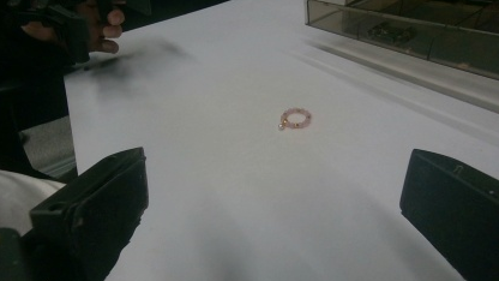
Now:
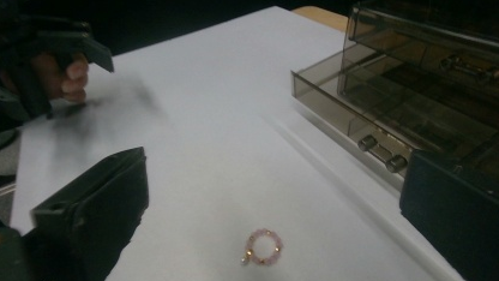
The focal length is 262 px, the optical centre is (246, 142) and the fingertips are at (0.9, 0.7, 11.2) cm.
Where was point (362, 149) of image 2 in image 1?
[371, 39]
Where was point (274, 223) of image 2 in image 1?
[302, 105]
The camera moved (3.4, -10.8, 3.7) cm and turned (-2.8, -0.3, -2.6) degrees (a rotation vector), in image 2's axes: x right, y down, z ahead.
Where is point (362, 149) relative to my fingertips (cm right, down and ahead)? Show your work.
Same point in image 1: (371, 39)
Lens distortion: small
Corrected for the turn = (371, 39) rotated by (2.8, 0.3, 2.6) degrees = (380, 30)
Disparity in y = 30 - 149 = -119 px
Pixels from centre = 30 - 142 = -112 px
Depth = (focal length × move down - pixels from centre × move ahead) / disparity = (262 × (-10.8) - (-112) × 3.7) / (-119) = (-2829.6 - (-414.4)) / (-119) = -2415.2 / (-119) = 20.3 cm
Right of the camera = (x - centre x) × depth / focal length = (362 - 246) × 20.3 / 262 = 9.0 cm
Down from the camera = (y - centre y) × depth / focal length = (149 - 142) × 20.3 / 262 = 0.5 cm
From the fingertips = (right, down, depth) - fingertips = (9.0, 0.5, 20.3) - (0.9, 0.7, 11.2) = (8.1, -0.2, 9.1) cm
Would closing now pinch that exact spot? no
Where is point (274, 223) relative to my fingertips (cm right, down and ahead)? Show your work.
Same point in image 1: (302, 105)
Lens distortion: small
Corrected for the turn = (302, 105) rotated by (2.8, 0.3, 2.6) degrees = (306, 94)
Disparity in y = 94 - 223 = -129 px
Pixels from centre = 94 - 142 = -48 px
Depth = (focal length × move down - pixels from centre × move ahead) / disparity = (262 × (-10.8) - (-48) × 3.7) / (-129) = (-2829.6 - (-177.6)) / (-129) = -2652 / (-129) = 20.6 cm
Right of the camera = (x - centre x) × depth / focal length = (274 - 246) × 20.6 / 262 = 2.2 cm
Down from the camera = (y - centre y) × depth / focal length = (223 - 142) × 20.6 / 262 = 6.4 cm
From the fingertips = (right, down, depth) - fingertips = (2.2, 6.4, 20.6) - (0.9, 0.7, 11.2) = (1.3, 5.7, 9.4) cm
Would closing now pinch that exact spot? no
